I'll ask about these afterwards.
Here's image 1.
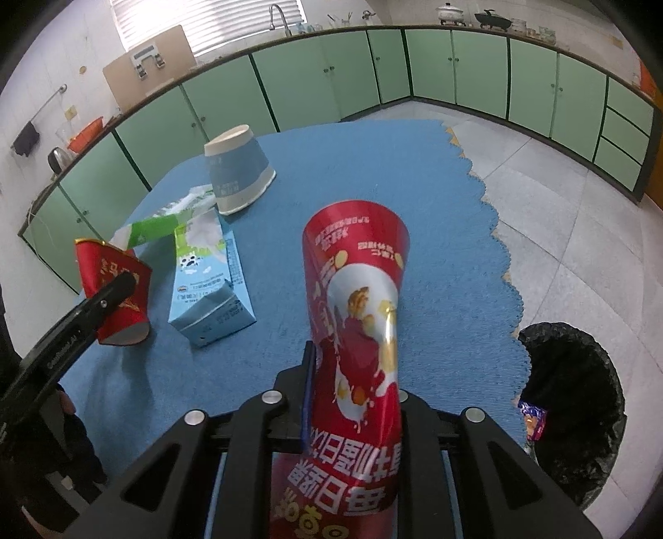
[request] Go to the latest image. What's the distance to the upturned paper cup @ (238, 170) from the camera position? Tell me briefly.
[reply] The upturned paper cup @ (238, 170) sits about 21.9 centimetres away.
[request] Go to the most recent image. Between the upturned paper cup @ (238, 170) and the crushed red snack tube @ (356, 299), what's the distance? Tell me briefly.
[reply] I get 20.3 centimetres.
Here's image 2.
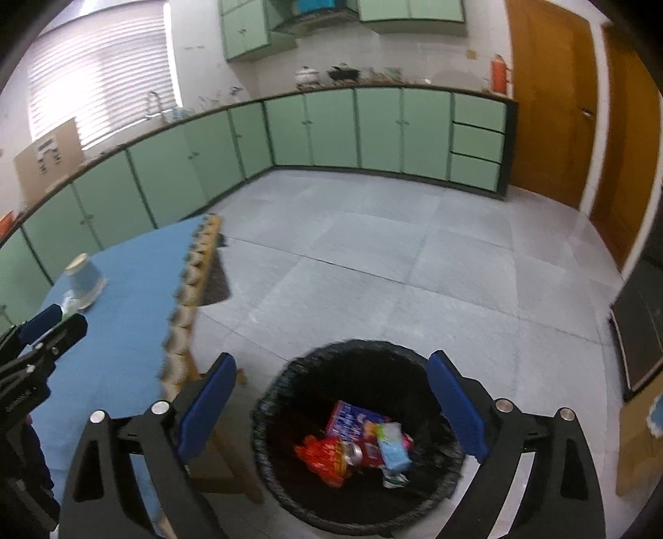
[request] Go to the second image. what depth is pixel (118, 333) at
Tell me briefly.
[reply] Roughly 24.1 centimetres.
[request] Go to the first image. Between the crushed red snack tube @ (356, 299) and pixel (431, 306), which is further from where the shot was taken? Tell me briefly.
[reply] Pixel (431, 306) lies farther out.
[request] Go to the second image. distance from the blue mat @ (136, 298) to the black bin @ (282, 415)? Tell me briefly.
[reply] 30.0 centimetres
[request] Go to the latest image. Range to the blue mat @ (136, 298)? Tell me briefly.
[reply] Somewhere near 28.4 centimetres.
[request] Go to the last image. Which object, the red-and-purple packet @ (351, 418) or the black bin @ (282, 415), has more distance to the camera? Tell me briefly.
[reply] The red-and-purple packet.
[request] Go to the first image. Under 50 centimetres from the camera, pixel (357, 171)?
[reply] Yes.
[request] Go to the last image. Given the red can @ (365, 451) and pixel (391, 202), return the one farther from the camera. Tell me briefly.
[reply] Pixel (391, 202) is further away.
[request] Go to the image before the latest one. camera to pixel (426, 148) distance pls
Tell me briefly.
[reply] Looks like 24.0 centimetres.
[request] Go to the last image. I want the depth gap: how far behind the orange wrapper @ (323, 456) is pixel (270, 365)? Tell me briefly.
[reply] Pixel (270, 365) is farther by 37.5 centimetres.
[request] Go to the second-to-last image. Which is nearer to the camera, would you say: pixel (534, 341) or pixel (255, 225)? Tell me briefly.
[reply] Pixel (255, 225) is closest.
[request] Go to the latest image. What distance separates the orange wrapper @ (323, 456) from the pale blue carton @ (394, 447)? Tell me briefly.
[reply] Looks like 13.8 centimetres.
